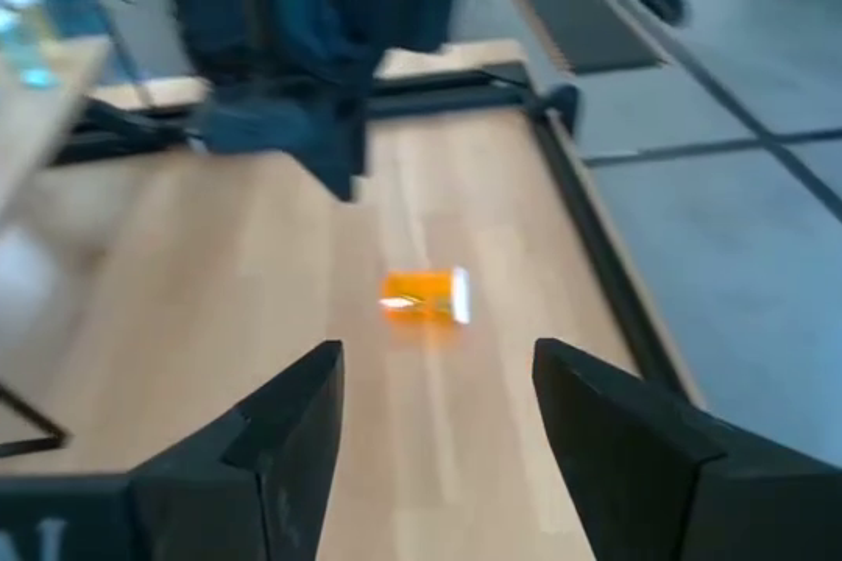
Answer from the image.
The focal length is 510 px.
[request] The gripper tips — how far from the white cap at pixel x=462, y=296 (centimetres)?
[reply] 33.2 cm
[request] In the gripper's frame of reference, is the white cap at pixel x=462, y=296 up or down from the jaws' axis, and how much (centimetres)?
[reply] 11.3 cm down
